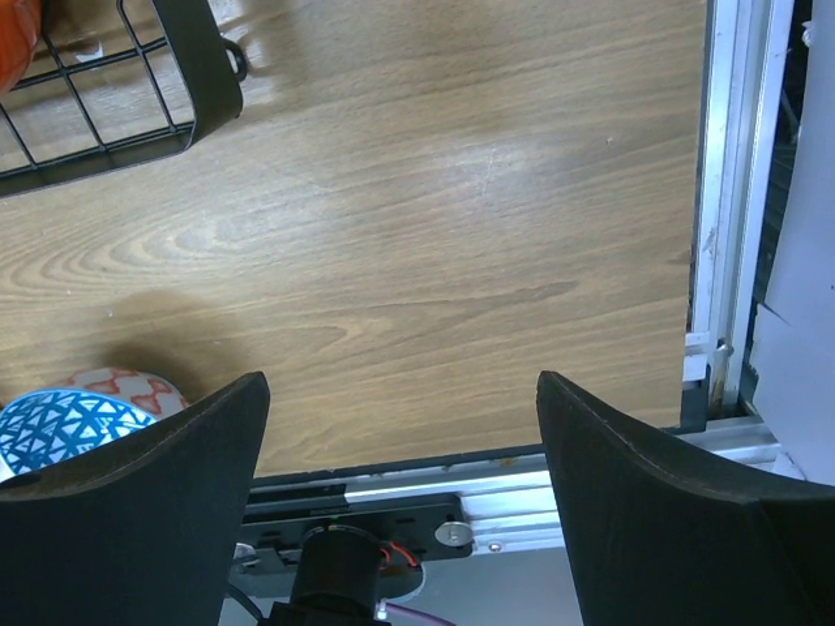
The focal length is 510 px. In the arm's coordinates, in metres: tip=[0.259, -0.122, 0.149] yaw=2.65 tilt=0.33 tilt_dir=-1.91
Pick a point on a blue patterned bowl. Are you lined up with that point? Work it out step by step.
Blue patterned bowl: at (50, 427)
Spot straight below the gripper: (421, 216)
Gap right in the image: about -0.233 m
Gap up in the image: about -0.126 m
Image right, in the arm's axes = (cos(yaw), sin(yaw)) = (cos(2.65), sin(2.65)) = (-0.882, 0.472)
Image up, in the arm's axes = (-sin(yaw), cos(yaw)) = (-0.472, -0.882)
Move = gap right * image right + gap up * image up = -0.233 * (-0.882, 0.472) + (-0.126) * (-0.472, -0.882) = (0.265, 0.001) m
Target = tip + move = (0.259, -0.122) + (0.265, 0.001) = (0.524, -0.121) m
Distance to move = sqrt(0.265^2 + 0.001^2) = 0.265 m
Lined up (within 0.02 m)? 0.265 >= 0.02, so no
